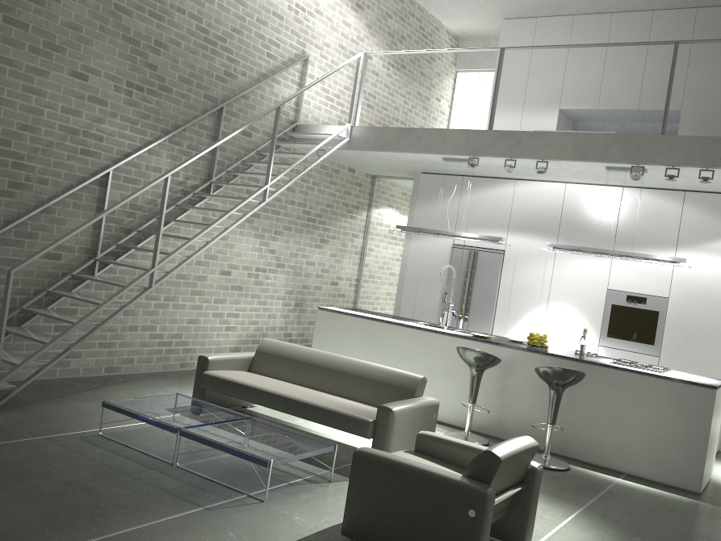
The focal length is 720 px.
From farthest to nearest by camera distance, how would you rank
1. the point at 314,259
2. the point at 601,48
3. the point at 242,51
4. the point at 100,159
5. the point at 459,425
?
the point at 601,48 > the point at 314,259 > the point at 242,51 > the point at 459,425 > the point at 100,159

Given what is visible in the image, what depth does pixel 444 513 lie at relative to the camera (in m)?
3.79

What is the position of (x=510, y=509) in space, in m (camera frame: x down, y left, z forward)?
(1.47, -0.92, 4.42)

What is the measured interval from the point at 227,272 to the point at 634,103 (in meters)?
6.61

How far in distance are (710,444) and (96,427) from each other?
5.33m

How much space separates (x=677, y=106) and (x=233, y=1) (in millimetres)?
6541

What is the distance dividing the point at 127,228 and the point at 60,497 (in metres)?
3.91

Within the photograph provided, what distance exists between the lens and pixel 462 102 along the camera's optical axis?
13.3 metres

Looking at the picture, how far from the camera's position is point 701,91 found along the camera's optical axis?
10.4 meters

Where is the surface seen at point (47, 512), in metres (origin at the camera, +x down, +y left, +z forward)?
(1.31, 1.70, 3.87)

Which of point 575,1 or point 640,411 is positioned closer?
point 640,411

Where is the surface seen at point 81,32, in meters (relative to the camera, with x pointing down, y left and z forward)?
(-2.26, 2.66, 6.76)

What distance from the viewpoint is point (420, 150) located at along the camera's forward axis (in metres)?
8.60

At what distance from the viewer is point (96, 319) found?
7.35 meters

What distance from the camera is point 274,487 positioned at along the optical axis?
191 inches

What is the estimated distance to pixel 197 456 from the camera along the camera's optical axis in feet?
17.3

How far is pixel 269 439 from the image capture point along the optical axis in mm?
5063

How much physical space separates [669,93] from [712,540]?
4.22 metres

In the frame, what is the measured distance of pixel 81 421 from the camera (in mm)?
5694

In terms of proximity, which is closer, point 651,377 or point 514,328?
point 651,377

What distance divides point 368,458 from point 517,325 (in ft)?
18.7

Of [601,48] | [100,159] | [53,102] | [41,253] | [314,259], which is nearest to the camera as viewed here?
[41,253]

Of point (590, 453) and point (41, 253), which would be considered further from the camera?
point (590, 453)
